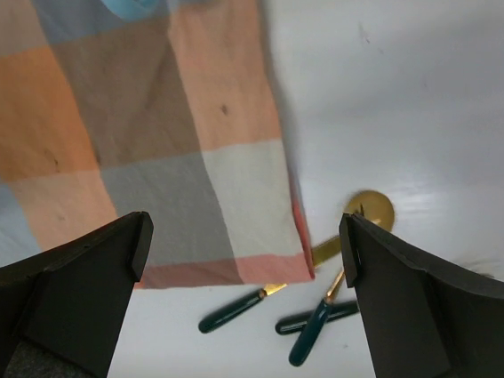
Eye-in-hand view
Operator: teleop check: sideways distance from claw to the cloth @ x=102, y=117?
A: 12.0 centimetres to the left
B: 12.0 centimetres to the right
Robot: A
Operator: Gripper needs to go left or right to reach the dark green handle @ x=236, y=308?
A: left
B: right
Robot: A
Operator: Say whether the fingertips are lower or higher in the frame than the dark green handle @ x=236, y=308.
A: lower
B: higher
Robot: B
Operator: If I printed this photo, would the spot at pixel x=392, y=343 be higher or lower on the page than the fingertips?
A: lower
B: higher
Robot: A
